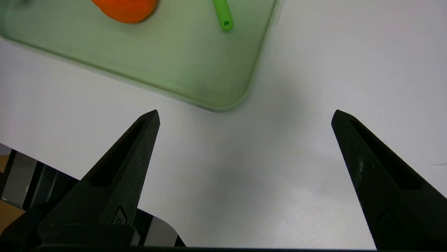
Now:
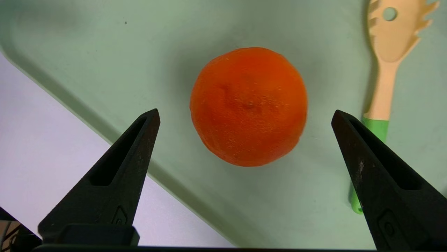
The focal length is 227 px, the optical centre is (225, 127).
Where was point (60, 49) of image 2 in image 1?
[30, 25]
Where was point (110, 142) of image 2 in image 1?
[68, 66]
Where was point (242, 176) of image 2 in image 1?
[151, 48]
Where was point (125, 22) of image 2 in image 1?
out of view
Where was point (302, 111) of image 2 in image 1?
out of view
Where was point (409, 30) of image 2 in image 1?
out of view
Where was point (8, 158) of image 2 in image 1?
[11, 110]
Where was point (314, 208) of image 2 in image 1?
[203, 46]
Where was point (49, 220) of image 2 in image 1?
on the gripper
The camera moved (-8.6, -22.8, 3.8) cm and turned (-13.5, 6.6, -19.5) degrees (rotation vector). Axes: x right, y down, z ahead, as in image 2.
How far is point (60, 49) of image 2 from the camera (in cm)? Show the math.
Same point in image 1: (30, 25)
Lens distortion: small
Without the rotation = (30, 25) rotated by (13.5, -6.6, 19.5) degrees = (4, -158)
Disparity in y = -158 - 49 = -207 px
Pixels from centre = -158 - 127 = -285 px
Depth = (focal length * move down - pixels from centre * move ahead) / disparity = (227 * (-22.8) - (-285) * 3.8) / (-207) = (-5175.6 - (-1083)) / (-207) = -4092.6 / (-207) = 19.8 cm
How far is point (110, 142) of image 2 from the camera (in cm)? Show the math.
Same point in image 1: (68, 66)
Lens distortion: small
Without the rotation = (68, 66) rotated by (13.5, -6.6, 19.5) degrees = (48, -74)
Disparity in y = -74 - 142 = -216 px
Pixels from centre = -74 - 127 = -201 px
Depth = (focal length * move down - pixels from centre * move ahead) / disparity = (227 * (-22.8) - (-201) * 3.8) / (-216) = (-5175.6 - (-763.8)) / (-216) = -4411.8 / (-216) = 20.4 cm
